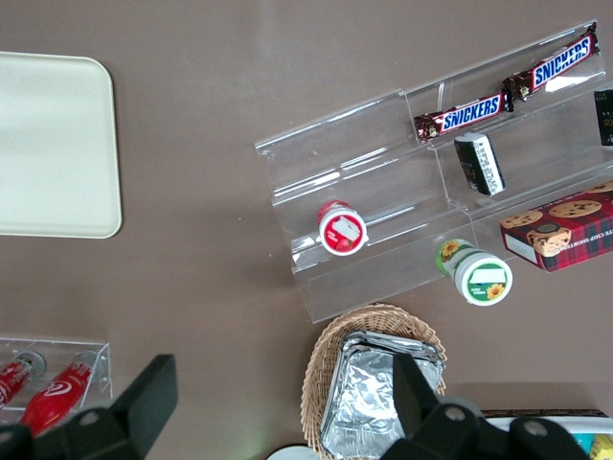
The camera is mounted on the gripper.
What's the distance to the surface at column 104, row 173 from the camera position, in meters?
Depth: 0.569 m.
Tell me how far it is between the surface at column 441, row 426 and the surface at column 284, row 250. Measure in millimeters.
About 518 mm.
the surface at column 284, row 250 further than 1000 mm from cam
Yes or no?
no
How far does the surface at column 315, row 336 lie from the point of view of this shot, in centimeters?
About 64.4 cm from the camera.
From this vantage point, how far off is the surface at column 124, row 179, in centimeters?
I'd say 57.3 cm.
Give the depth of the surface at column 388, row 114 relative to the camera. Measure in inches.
21.9 in, roughly.
